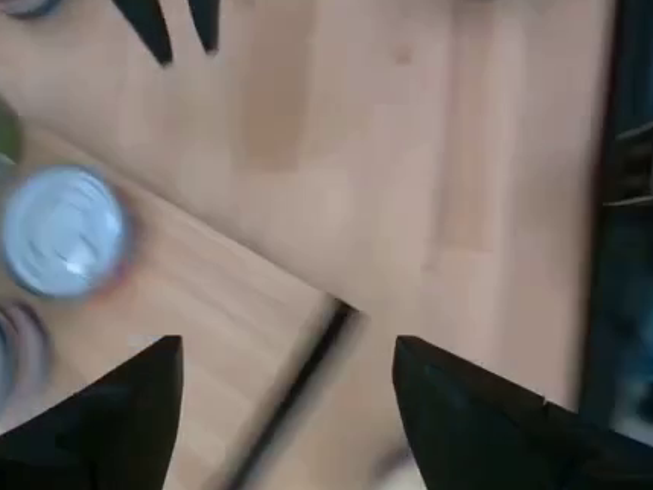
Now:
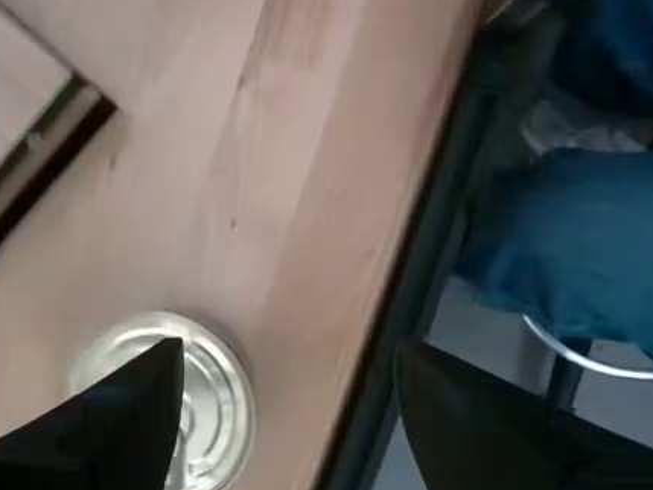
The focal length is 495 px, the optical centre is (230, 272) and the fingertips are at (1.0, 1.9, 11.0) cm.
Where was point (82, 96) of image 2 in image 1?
[328, 309]
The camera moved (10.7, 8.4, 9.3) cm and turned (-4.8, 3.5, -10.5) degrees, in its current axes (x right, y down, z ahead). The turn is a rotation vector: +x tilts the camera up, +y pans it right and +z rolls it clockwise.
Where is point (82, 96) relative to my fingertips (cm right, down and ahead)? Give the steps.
Same point in image 1: (328, 309)
Lens distortion: small
Without the rotation = (328, 309) rotated by (4.8, -3.5, 10.5) degrees = (292, 282)
Disparity in x = 292 - 82 = 210 px
Pixels from centre = 292 - 230 = 62 px
Depth = (focal length × move right - pixels from centre × move ahead) / disparity = (495 × 10.7 - 62 × 9.3) / 210 = (5296.5 - 576.6) / 210 = 4719.9 / 210 = 22.5 cm
Right of the camera = (x - centre x) × depth / focal length = (82 - 230) × 22.5 / 495 = -6.7 cm
Down from the camera = (y - centre y) × depth / focal length = (96 - 272) × 22.5 / 495 = -8.0 cm
Offset = (right, down, depth) - fingertips = (-6.7, -8.0, 22.5) - (1.0, 1.9, 11.0) = (-7.7, -9.9, 11.5) cm
Between the fingers? no
